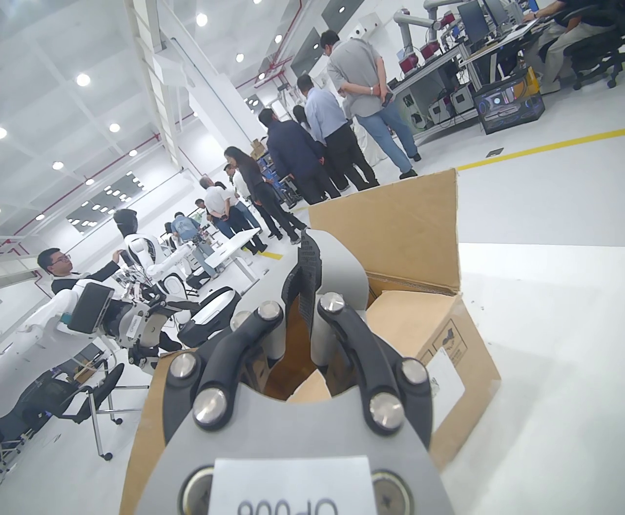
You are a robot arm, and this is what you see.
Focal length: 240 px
Of pixel [226, 377] and pixel [368, 63], is the latter farther from the camera? True or false?

True

How far away does pixel [509, 413] sit from the point where this was shot?

24 centimeters

Could you check which is nearer to the camera, pixel [450, 472] or pixel [461, 98]?

Pixel [450, 472]

From the camera's point of view, is pixel [442, 82] or pixel [113, 471] farther away?

Pixel [442, 82]

How far is pixel [509, 413] away from pixel [113, 471]?

258 centimeters

